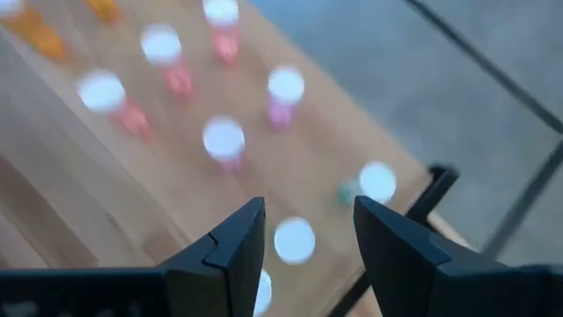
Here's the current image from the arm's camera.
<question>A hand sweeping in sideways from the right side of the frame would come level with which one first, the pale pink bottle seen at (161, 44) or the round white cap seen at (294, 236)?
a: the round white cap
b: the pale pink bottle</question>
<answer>a</answer>
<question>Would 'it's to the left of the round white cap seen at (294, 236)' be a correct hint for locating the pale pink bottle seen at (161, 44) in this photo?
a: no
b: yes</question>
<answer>b</answer>
